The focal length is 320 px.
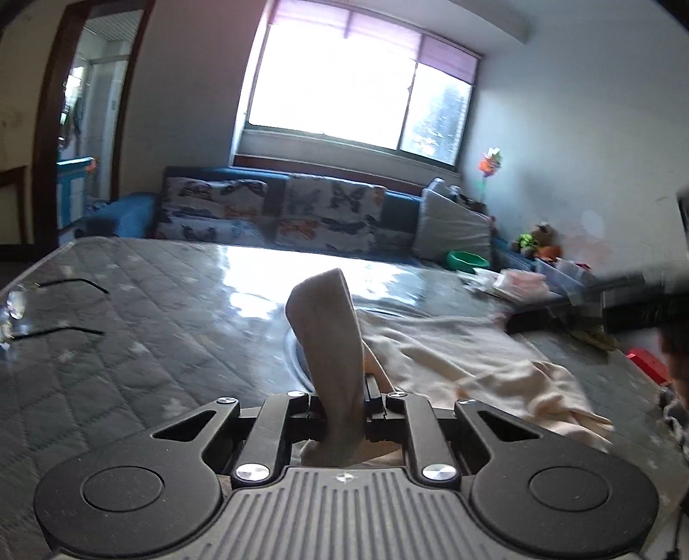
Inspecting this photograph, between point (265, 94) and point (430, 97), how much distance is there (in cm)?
162.7

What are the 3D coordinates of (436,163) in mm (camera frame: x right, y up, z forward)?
(911, 1382, 2948)

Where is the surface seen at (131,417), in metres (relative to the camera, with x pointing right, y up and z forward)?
(-0.187, -0.101, 0.219)

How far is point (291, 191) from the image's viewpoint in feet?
6.206

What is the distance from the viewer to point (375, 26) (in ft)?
7.280

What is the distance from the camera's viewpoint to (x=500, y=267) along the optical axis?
2.192 m

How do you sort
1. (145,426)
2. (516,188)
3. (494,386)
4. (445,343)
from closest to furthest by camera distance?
(145,426), (494,386), (445,343), (516,188)

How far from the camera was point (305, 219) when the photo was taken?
1919 millimetres

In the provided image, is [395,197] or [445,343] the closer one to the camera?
[445,343]

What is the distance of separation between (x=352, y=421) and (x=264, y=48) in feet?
10.463

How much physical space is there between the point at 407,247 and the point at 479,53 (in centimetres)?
244.0

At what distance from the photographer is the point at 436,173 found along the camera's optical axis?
9.690 feet

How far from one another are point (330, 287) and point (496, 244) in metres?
2.498

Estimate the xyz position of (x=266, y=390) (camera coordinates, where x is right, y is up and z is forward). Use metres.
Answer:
(-0.079, -0.088, 0.300)

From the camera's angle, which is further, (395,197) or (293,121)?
(293,121)

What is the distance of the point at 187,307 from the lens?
401 millimetres

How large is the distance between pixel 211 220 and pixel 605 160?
2.504 meters

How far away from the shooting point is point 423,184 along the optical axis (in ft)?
9.690

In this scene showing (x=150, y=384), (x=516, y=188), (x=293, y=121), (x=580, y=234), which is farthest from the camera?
(x=293, y=121)

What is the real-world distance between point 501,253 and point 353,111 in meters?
1.859

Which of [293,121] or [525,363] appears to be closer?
[525,363]

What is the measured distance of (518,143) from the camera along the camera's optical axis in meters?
2.217

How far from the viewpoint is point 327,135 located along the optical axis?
2.696 m
